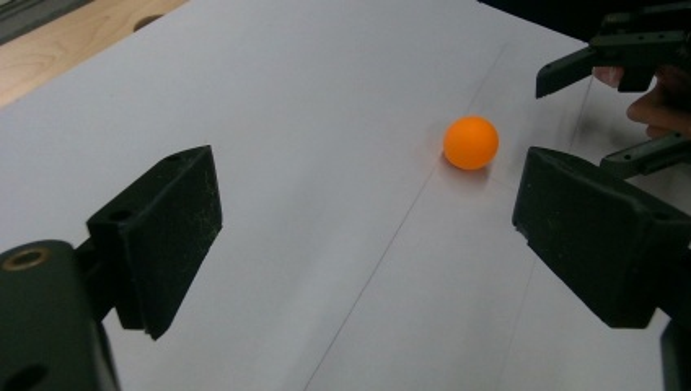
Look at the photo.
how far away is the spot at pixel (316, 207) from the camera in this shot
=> 0.248m
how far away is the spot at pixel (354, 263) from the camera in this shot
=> 0.230m
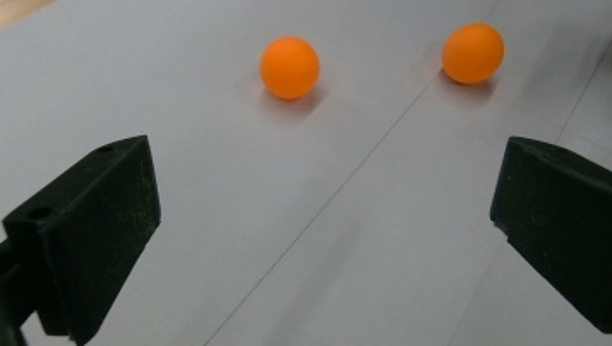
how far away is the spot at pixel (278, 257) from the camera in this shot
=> 0.199m
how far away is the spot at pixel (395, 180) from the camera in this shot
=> 0.230m
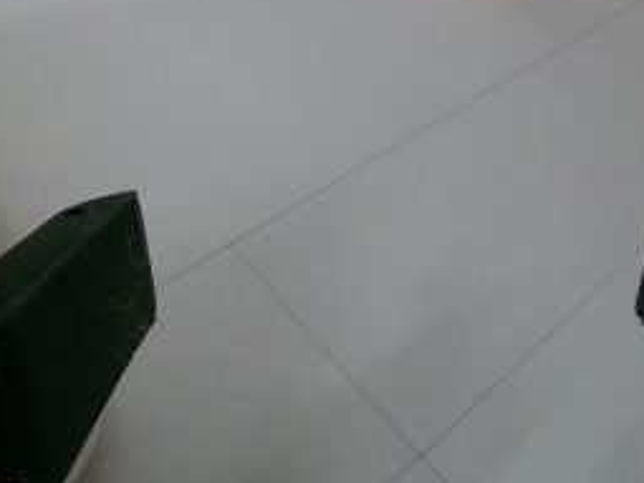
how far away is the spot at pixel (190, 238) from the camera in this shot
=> 0.189m
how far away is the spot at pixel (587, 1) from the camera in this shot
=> 0.285m
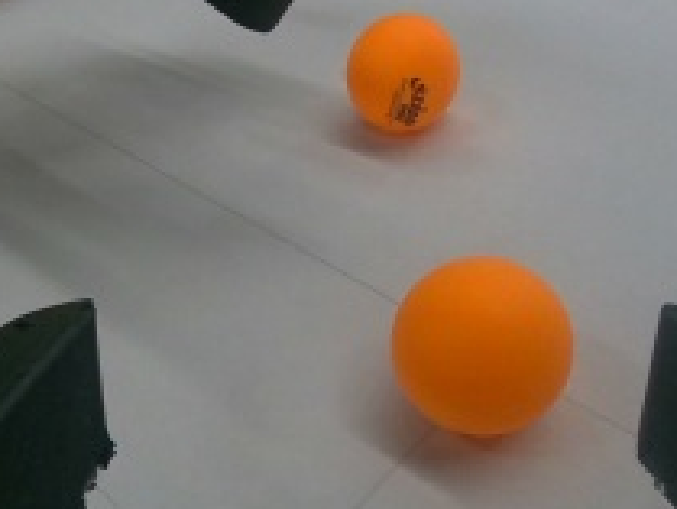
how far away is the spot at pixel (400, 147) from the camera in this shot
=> 0.261m
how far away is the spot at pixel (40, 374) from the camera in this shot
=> 0.074m
